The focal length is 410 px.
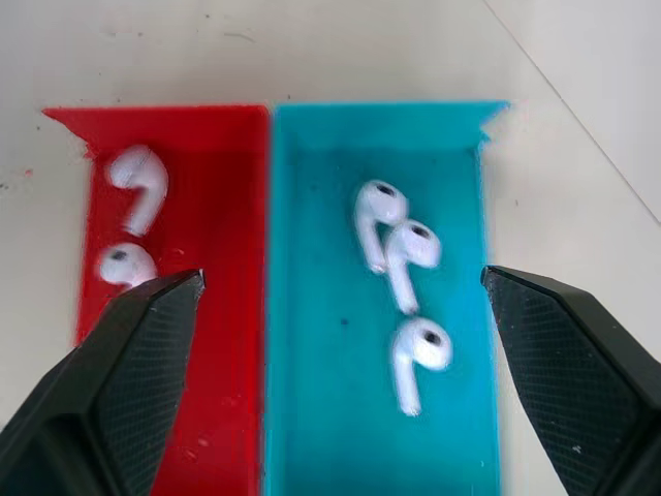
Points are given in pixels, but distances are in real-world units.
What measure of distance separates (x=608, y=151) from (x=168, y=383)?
0.205 metres

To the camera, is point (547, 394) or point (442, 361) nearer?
point (547, 394)

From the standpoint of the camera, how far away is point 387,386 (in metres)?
0.167

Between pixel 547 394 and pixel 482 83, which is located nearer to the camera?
pixel 547 394

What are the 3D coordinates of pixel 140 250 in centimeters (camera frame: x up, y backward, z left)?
(-0.1, -17.6, 8.0)

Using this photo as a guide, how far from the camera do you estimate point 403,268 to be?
0.561 ft

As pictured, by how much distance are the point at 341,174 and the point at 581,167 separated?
110mm

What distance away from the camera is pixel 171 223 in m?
0.182

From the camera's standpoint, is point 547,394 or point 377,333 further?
point 377,333

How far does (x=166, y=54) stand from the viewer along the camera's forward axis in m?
0.203

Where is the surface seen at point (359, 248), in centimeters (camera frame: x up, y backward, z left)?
(0.0, -18.0, -1.5)

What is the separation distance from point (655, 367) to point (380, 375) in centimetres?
11.5

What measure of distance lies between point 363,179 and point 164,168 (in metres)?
0.090

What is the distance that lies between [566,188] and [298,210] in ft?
0.398

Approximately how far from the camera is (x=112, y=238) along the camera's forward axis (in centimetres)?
18.5

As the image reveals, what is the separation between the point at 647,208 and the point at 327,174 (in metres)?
0.143

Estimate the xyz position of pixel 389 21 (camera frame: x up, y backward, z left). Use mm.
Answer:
(113, -201, -32)

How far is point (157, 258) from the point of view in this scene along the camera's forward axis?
0.587ft

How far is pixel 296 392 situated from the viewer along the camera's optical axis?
6.50 inches

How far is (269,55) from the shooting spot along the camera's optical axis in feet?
0.658

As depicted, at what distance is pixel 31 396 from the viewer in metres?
0.059
